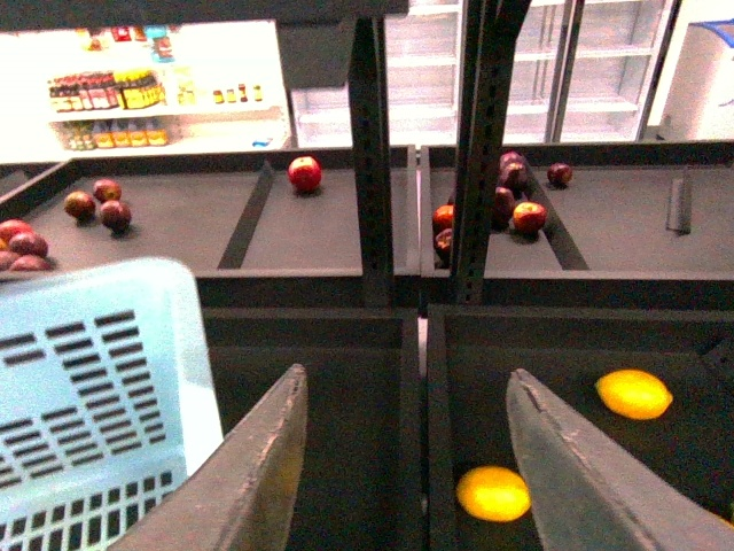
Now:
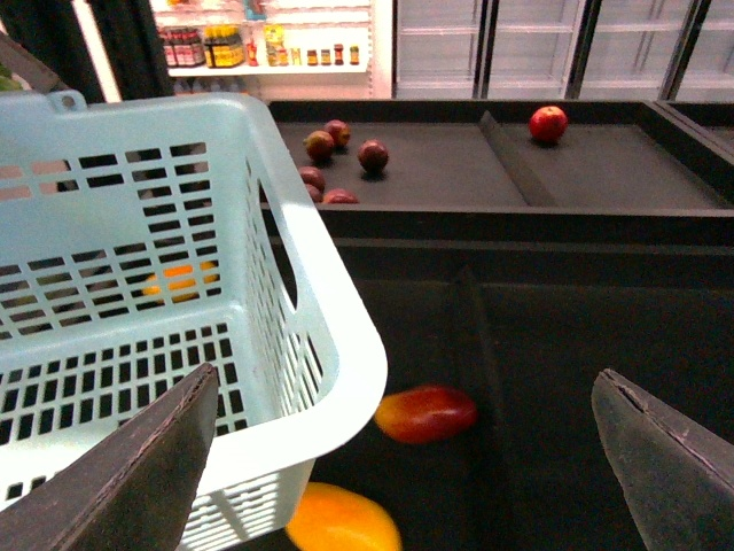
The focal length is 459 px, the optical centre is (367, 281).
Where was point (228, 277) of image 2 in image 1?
[172, 425]
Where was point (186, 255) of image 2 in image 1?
[123, 411]
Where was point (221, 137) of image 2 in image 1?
[150, 305]
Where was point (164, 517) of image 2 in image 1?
on the gripper
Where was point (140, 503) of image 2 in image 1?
on the gripper
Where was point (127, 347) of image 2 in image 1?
[64, 506]
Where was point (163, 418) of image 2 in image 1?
on the gripper
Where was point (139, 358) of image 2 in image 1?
[74, 522]
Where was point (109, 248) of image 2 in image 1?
[36, 416]
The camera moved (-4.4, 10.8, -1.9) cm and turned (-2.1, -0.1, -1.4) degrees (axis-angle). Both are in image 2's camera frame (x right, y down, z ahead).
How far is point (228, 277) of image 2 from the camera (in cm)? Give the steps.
Same point in image 1: (172, 425)
Lens distortion: small
Corrected for the turn = (172, 425) rotated by (2.1, 0.1, 1.4) degrees = (172, 402)
Disparity in y = 402 - 277 = 125 px
Pixels from centre = 402 - 281 = 121 px
Depth = (focal length × move down - pixels from centre × move ahead) / disparity = (459 × 10.8 - 121 × (-1.9)) / 125 = (4957.2 - (-229.9)) / 125 = 5187.1 / 125 = 41.5 cm
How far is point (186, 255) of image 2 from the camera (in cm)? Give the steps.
Same point in image 1: (123, 411)
Lens distortion: small
Corrected for the turn = (123, 411) rotated by (2.1, 0.1, 1.4) degrees = (123, 387)
Disparity in y = 387 - 255 = 132 px
Pixels from centre = 387 - 281 = 106 px
Depth = (focal length × move down - pixels from centre × move ahead) / disparity = (459 × 10.8 - 106 × (-1.9)) / 132 = (4957.2 - (-201.4)) / 132 = 5158.6 / 132 = 39.1 cm
